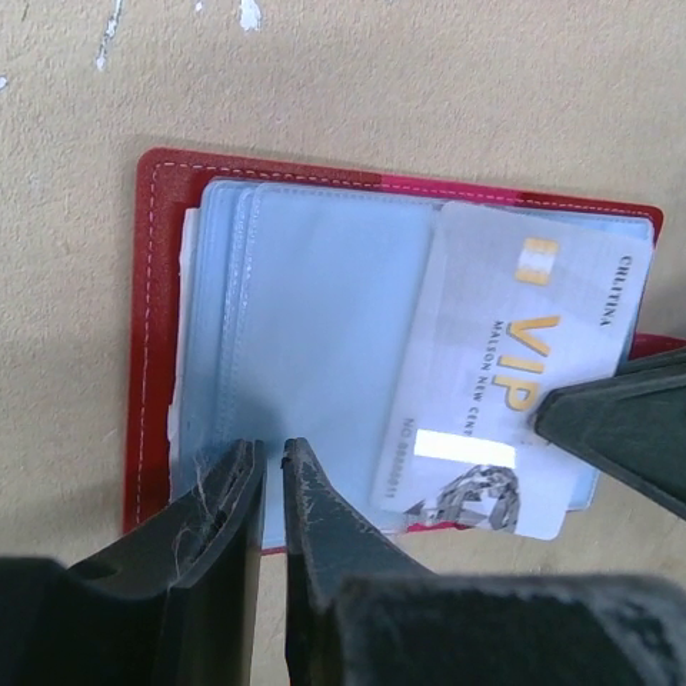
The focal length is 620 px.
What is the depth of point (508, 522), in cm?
17.7
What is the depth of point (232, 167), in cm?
13.9
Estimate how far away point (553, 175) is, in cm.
17.7
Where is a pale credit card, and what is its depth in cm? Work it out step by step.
Pixel: (528, 306)
Opposite edges: (475, 524), (548, 220)
Size in pixels = √((548 - 475)² + (524 - 220)²) = 313 px
Real size ≈ 8.6 cm
Depth = focal length · real size / size in pixels = 620 · 8.6 / 313 = 17.0 cm
